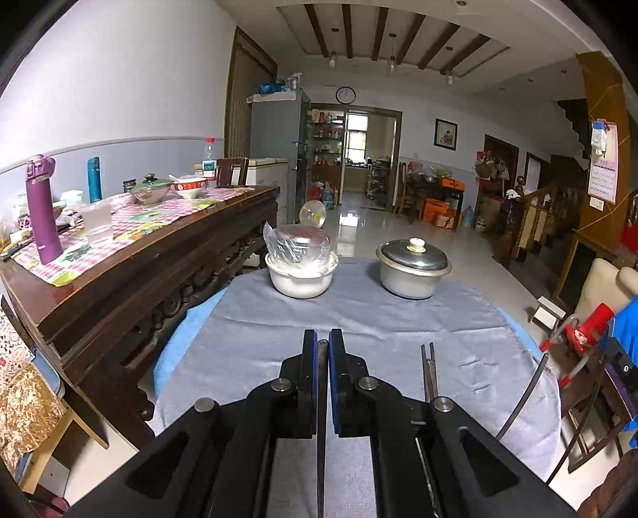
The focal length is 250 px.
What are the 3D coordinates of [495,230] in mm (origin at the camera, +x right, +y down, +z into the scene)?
(3387, -819, 3748)

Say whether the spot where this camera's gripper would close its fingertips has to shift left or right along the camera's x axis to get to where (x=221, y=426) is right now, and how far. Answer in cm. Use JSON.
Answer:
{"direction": "left", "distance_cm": 3.1}

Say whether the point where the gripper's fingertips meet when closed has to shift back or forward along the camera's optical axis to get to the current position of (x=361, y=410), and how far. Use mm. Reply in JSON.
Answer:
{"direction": "back", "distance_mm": 58}

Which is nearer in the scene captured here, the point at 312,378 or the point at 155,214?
the point at 312,378

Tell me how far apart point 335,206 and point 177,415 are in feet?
14.66

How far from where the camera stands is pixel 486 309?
587 mm

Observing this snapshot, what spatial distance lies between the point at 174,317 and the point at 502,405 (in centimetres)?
67.6

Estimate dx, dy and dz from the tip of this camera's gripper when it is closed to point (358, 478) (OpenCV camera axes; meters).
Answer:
(0.051, 0.226, 0.097)

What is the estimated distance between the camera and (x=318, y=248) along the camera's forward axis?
55.0 centimetres

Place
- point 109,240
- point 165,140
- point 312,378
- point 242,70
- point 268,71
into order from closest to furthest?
point 312,378, point 109,240, point 165,140, point 242,70, point 268,71

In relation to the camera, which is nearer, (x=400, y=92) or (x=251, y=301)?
(x=251, y=301)

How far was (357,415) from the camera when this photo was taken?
71 mm

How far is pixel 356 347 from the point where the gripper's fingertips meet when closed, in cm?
35.3

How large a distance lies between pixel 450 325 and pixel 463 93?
201.36 inches

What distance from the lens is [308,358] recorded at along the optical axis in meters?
0.10

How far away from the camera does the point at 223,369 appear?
14.86 inches

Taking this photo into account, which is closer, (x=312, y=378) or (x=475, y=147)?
(x=312, y=378)

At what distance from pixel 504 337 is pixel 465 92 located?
5053 millimetres

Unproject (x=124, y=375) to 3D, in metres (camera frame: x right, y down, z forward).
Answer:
(-0.332, 0.174, 0.293)

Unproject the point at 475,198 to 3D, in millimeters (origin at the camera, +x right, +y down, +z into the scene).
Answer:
(3243, -1555, 4122)

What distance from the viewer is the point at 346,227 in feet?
10.86

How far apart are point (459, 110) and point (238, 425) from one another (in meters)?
5.43

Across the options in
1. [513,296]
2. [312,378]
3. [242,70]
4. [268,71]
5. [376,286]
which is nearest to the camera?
[312,378]

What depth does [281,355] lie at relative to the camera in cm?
42.6

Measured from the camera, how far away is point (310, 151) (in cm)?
364.2

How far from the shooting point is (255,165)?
1598mm
